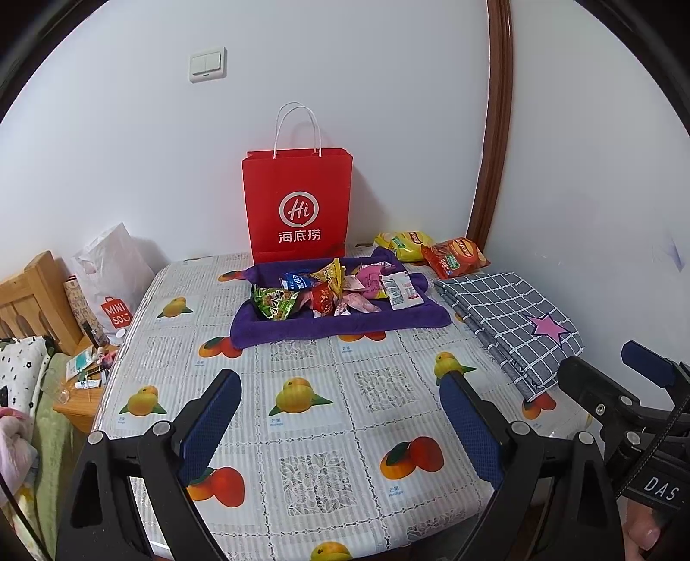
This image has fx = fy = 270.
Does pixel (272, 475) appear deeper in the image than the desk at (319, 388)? no
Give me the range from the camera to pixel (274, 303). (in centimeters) roughly 45.4 cm
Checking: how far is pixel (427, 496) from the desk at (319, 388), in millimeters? roughly 212 mm
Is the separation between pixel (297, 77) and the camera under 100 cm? yes
